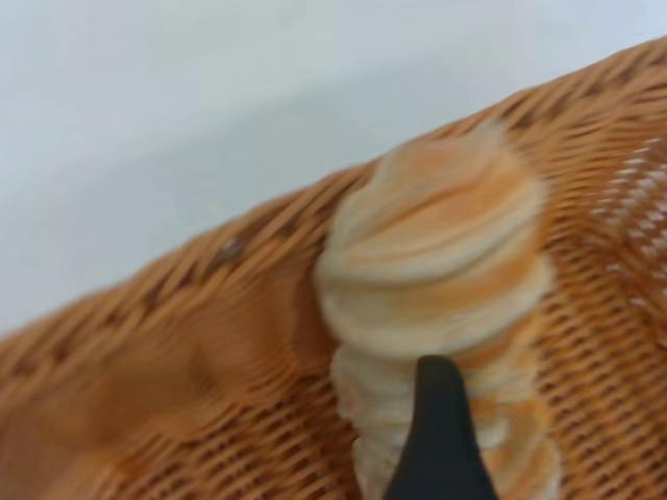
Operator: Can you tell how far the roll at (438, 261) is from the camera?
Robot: About 14.6 cm
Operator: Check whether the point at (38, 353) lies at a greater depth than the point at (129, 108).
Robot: No
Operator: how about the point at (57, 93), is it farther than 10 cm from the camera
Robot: Yes
